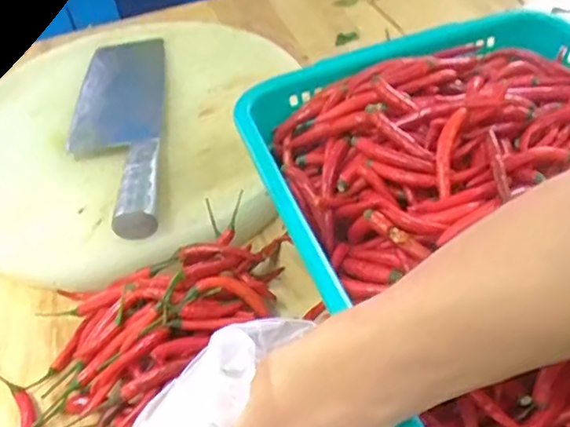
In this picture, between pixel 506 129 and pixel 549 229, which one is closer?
pixel 549 229

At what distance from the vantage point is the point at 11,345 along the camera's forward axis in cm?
47.1

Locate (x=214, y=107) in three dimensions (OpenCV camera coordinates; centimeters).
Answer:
(-7.0, -10.5, 59.9)

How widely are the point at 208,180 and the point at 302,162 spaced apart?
0.106m

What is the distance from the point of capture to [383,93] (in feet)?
1.442

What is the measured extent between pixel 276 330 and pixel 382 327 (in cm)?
5.6

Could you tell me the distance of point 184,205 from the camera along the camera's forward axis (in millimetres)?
504

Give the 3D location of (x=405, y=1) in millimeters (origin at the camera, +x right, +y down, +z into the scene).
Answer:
(161, -282, 801)

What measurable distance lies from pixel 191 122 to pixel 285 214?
242 mm

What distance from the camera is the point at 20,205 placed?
534mm

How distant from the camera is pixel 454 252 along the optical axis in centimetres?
25.3

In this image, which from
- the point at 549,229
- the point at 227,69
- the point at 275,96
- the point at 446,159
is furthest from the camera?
the point at 227,69

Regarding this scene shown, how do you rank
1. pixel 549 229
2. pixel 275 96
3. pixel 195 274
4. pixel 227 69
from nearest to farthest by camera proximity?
pixel 549 229 → pixel 195 274 → pixel 275 96 → pixel 227 69

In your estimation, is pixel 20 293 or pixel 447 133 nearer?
pixel 447 133

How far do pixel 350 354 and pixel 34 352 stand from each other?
314 mm

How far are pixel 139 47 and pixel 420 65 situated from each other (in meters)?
0.360

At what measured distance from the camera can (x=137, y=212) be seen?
471 mm

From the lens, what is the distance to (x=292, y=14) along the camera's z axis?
2.625 feet

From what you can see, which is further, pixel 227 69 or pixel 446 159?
pixel 227 69

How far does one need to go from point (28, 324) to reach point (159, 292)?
0.136 meters

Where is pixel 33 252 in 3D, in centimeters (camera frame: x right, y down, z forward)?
(-20.9, 3.2, 50.0)

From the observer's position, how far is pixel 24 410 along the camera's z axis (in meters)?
0.424

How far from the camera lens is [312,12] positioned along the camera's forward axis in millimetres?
800
